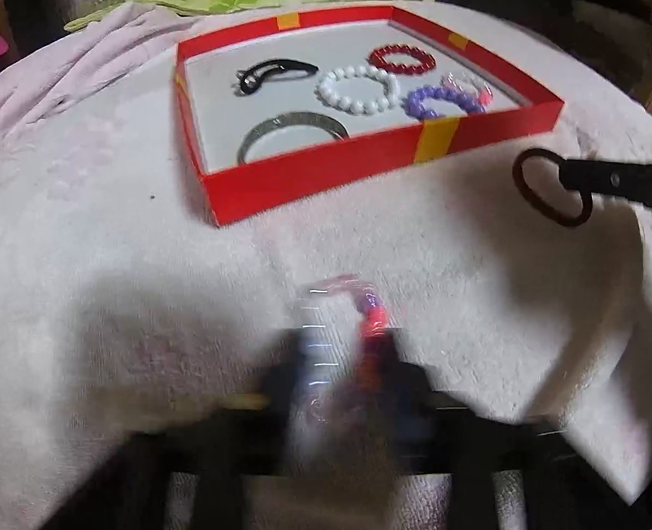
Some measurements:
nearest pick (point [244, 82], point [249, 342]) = point [249, 342]
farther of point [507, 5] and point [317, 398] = point [507, 5]
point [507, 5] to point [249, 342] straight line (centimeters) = 117.7
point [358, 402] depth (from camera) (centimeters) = 11.5
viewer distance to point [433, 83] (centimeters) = 23.9
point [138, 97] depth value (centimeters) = 26.4
